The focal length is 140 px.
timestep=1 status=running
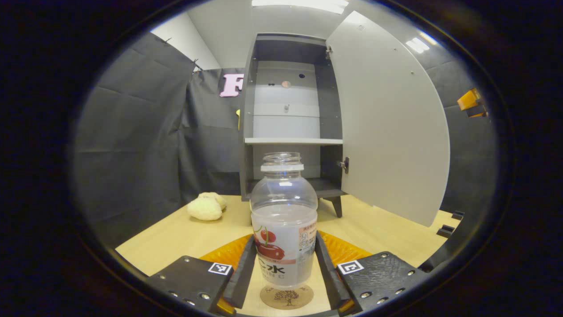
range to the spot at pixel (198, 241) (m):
0.268
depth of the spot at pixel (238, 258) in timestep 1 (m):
0.082
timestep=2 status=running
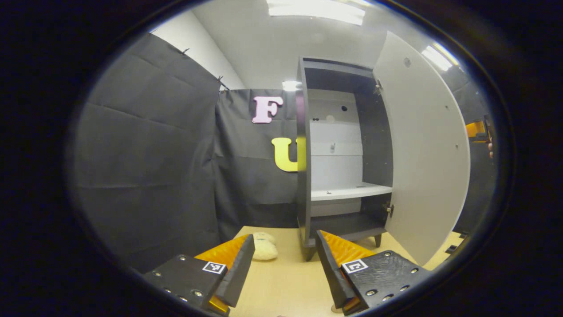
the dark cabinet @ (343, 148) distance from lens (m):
0.802
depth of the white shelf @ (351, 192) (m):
0.510
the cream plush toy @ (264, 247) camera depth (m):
0.523
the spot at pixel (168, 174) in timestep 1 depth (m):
0.821
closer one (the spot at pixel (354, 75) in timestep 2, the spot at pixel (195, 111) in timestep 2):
spot at pixel (354, 75) in timestep 2
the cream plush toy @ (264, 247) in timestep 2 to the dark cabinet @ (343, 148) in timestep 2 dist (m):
0.746
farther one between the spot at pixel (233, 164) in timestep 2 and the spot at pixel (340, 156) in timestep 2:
spot at pixel (233, 164) in timestep 2
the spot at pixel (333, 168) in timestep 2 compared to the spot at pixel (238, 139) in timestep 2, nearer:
spot at pixel (333, 168) in timestep 2
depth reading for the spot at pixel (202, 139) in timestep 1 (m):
1.001
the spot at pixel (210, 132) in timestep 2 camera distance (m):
1.200
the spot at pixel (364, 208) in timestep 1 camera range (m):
0.468
